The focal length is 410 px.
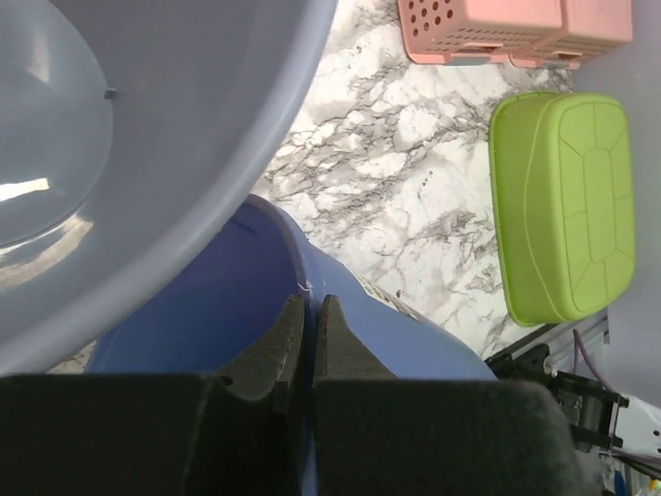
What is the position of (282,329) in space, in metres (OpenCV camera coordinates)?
(-0.014, 0.020, 0.108)

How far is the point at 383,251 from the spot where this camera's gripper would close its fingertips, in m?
0.325

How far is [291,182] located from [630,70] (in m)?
0.623

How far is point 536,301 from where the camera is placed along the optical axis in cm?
57.5

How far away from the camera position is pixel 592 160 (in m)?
0.571

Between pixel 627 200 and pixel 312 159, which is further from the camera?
pixel 627 200

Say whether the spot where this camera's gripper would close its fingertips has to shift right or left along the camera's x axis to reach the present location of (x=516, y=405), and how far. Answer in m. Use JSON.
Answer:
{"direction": "right", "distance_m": 0.022}

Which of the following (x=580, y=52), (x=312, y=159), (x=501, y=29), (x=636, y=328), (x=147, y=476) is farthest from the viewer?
(x=636, y=328)

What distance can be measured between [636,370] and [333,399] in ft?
3.056

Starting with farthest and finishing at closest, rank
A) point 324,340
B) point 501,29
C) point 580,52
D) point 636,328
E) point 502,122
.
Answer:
1. point 636,328
2. point 580,52
3. point 502,122
4. point 501,29
5. point 324,340

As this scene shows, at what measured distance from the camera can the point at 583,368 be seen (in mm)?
744

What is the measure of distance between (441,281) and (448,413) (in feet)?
1.667

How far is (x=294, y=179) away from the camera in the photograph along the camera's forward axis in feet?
1.311

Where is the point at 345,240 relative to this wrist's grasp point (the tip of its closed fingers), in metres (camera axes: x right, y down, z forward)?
(0.019, -0.033, 0.287)

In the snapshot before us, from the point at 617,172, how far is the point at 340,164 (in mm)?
469

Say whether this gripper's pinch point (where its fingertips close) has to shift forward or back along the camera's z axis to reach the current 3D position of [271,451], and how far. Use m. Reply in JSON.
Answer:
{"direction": "back", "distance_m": 0.088}

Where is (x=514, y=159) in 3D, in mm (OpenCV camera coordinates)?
(246, -127, 548)

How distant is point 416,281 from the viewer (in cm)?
49.8

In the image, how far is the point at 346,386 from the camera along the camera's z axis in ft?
0.111

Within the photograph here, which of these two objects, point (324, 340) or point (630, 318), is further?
point (630, 318)

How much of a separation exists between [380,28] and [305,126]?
0.157 m

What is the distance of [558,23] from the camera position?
0.503m

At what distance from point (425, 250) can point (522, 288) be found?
7.35 inches

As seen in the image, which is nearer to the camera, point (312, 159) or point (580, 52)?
point (312, 159)

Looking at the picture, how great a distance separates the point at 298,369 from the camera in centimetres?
9.7

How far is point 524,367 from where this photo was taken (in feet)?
2.013

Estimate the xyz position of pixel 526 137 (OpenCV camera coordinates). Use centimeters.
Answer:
(25.5, -15.3, 53.3)
